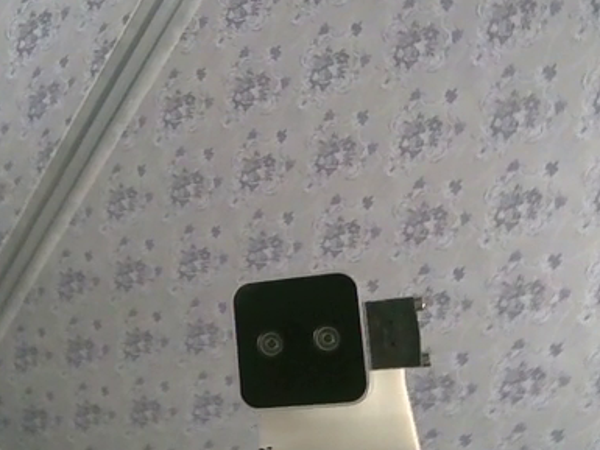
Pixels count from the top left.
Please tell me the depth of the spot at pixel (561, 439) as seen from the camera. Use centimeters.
60.6 cm
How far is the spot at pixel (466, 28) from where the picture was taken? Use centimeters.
60.7 cm
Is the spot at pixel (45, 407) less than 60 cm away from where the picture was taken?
no
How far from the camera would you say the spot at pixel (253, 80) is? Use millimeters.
668 mm
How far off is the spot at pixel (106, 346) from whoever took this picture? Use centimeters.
74.1 cm
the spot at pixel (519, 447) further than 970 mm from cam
no
